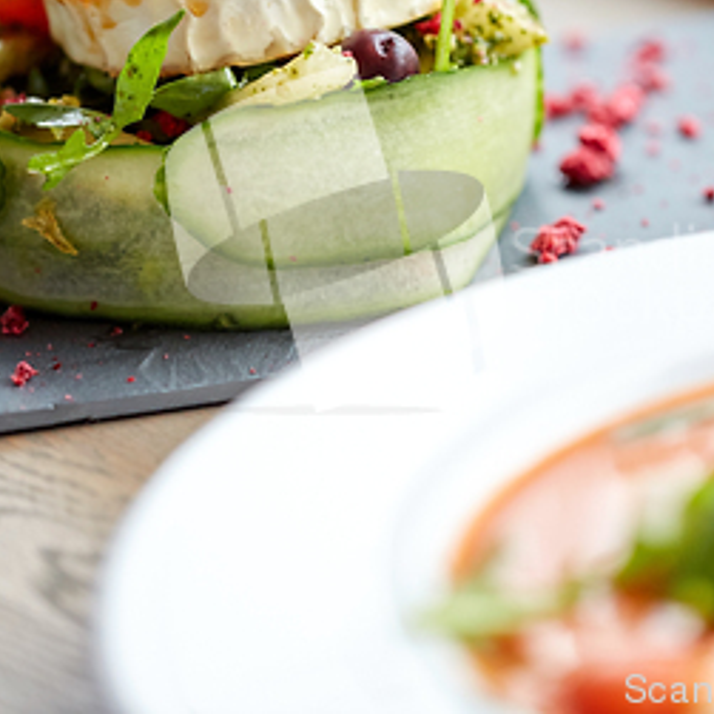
What would a ruler say the arugula leaf near (x=123, y=115) is, lengthwise in cm? No need to be exact.
3
how far away is the arugula leaf near (x=123, y=115) from the camera in this shot
In cm, please. No need to be exact.
32
